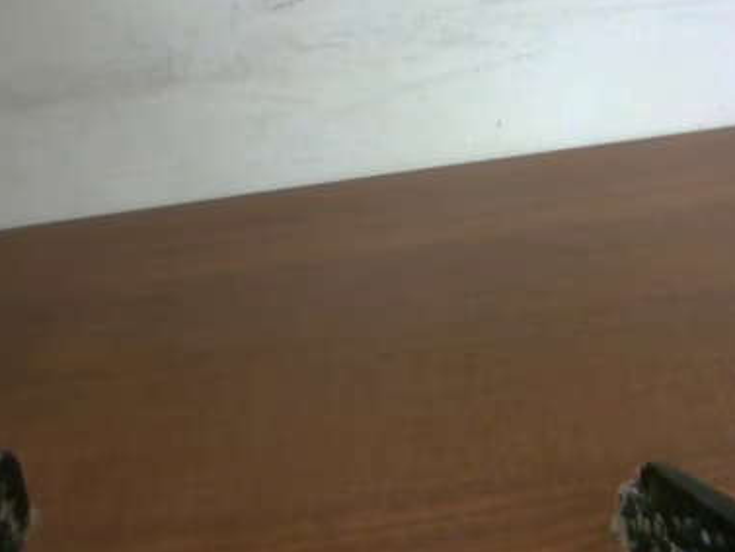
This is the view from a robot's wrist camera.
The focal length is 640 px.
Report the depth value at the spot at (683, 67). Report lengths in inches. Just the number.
23.1
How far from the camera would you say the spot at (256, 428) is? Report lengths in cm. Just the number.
34.8
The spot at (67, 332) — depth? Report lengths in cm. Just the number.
45.3
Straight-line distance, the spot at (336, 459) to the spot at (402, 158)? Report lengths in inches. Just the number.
14.4
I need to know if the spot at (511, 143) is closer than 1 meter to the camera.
Yes.
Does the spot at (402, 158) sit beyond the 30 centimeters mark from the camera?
Yes.
